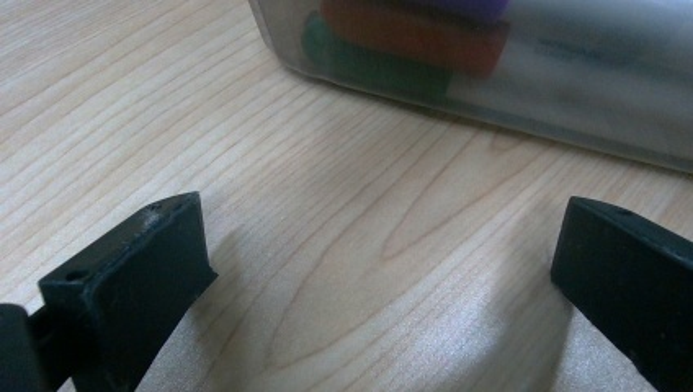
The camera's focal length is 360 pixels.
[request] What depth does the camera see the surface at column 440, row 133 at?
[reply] ~11.9 cm
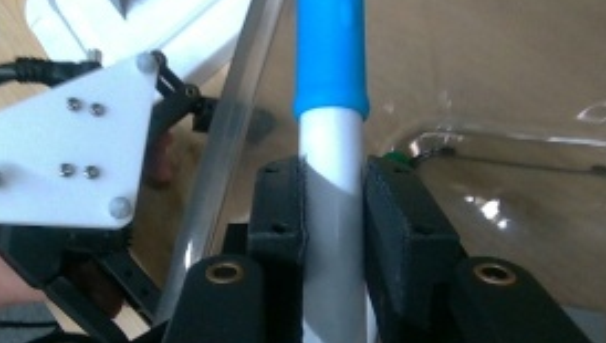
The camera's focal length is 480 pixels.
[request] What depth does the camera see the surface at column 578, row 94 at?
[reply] ~22.6 cm
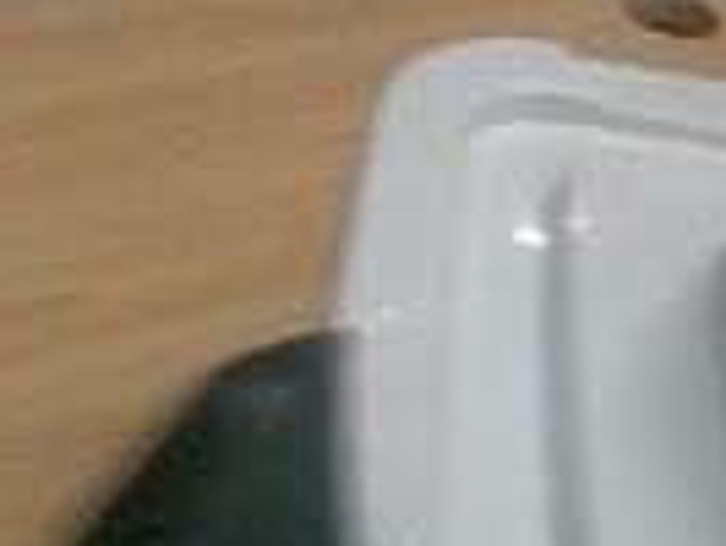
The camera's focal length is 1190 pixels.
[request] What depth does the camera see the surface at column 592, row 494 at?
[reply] ~16.9 cm
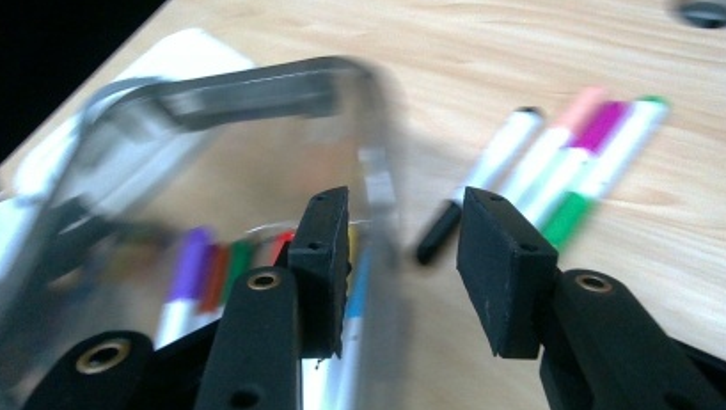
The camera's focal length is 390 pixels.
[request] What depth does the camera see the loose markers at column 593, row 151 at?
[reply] ~23.3 cm
